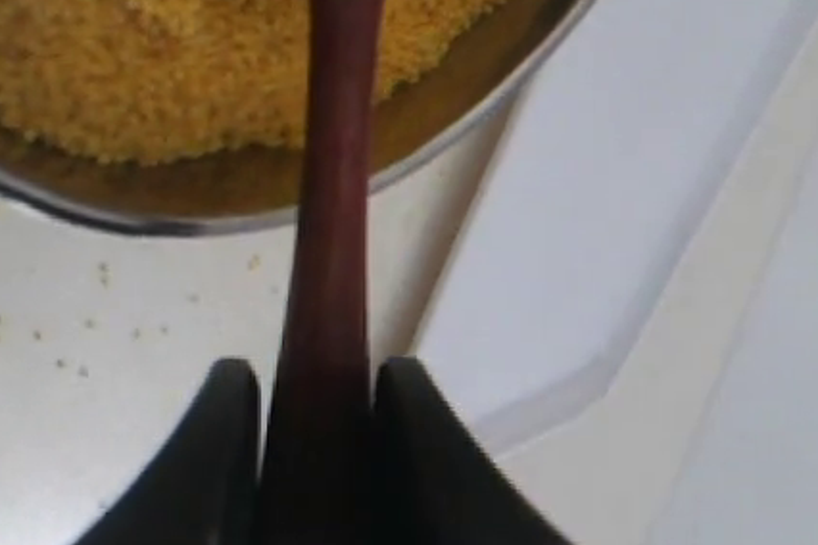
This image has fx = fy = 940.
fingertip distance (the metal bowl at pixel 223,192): 3.3 cm.
